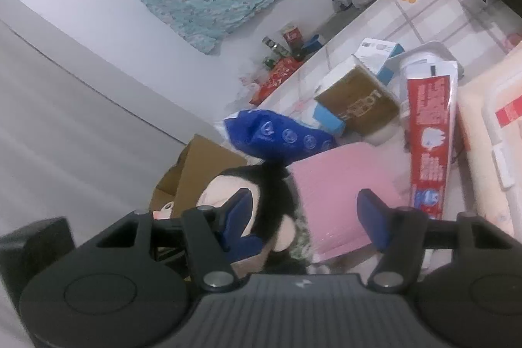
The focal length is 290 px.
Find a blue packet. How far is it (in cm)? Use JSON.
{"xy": [268, 135], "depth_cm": 29.1}
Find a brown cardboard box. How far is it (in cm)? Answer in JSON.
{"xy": [349, 92], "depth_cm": 27.6}
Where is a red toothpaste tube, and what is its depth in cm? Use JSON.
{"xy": [431, 85], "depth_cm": 21.6}
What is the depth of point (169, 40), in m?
1.771
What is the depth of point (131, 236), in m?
0.080
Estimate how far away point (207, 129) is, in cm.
196.8
